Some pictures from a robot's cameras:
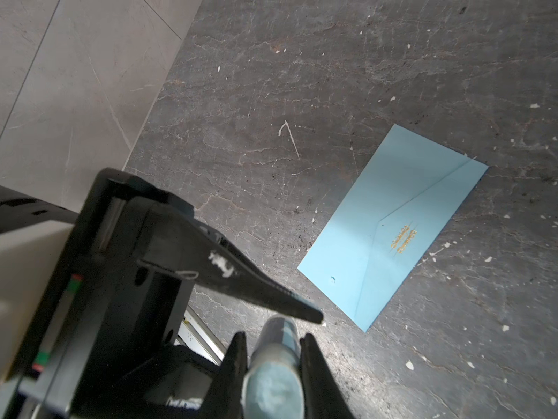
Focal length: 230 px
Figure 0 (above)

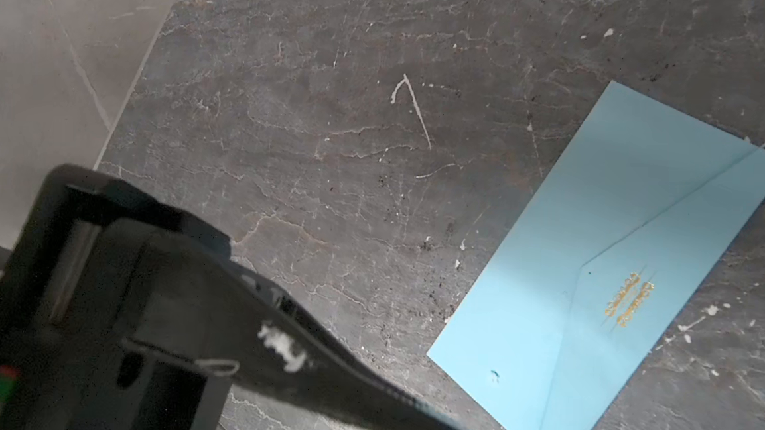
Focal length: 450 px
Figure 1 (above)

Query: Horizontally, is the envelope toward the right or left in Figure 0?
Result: Right.
